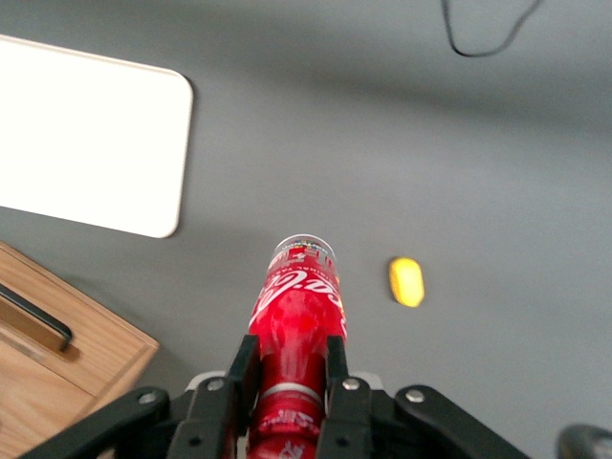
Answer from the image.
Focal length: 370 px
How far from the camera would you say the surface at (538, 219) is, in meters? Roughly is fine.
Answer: Approximately 0.60m
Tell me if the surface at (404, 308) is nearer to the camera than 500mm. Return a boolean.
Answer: False
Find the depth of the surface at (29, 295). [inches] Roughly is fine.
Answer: Approximately 23in
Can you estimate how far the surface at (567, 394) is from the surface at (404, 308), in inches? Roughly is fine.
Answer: Approximately 14in
